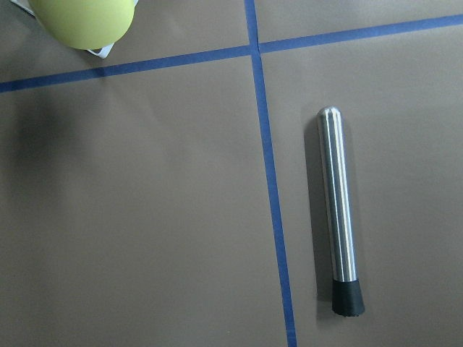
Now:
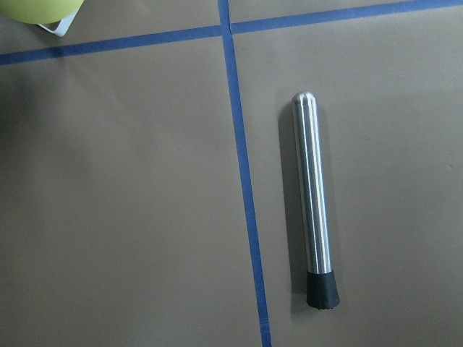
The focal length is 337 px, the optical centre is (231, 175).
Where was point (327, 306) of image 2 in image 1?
[352, 313]
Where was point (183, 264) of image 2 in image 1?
[213, 270]
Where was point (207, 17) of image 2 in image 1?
[237, 38]
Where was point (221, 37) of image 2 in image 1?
[249, 56]
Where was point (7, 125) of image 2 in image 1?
[53, 139]
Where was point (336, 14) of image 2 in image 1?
[360, 33]
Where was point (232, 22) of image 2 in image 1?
[260, 41]
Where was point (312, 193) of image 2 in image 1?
[337, 203]
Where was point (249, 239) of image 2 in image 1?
[276, 247]
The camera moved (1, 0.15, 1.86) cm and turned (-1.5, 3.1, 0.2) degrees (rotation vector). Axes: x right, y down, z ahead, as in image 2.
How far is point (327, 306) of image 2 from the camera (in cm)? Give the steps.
Same point in image 1: (352, 313)
Lens distortion: small
Without the rotation = (352, 313) rotated by (1.5, -3.1, -0.2) degrees = (331, 300)
Parallax in y = 300 - 306 = -6 px, too small to triangulate
Estimated depth ≈ 32.7 cm
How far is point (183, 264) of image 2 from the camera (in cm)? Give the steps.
Same point in image 1: (213, 270)
Lens distortion: small
Without the rotation = (213, 270) rotated by (1.5, -3.1, -0.2) degrees = (195, 261)
Parallax in x = 195 - 183 = 12 px
Pixels from centre = 195 - 231 = -36 px
Depth = (focal length × move right - pixels from centre × move ahead) / parallax = (337 × 1 - (-36) × 1.86) / 12 = (337 - (-66.96)) / 12 = 403.96 / 12 = 33.7 cm
